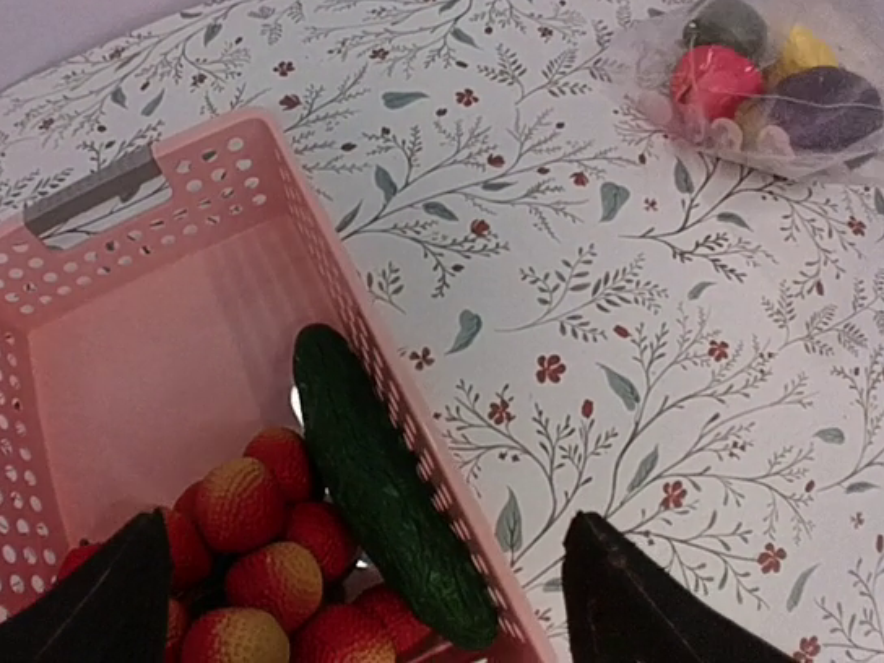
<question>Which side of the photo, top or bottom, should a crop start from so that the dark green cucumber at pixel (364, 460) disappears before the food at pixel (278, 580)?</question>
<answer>Top.</answer>
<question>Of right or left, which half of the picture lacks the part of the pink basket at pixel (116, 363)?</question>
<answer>Right.</answer>
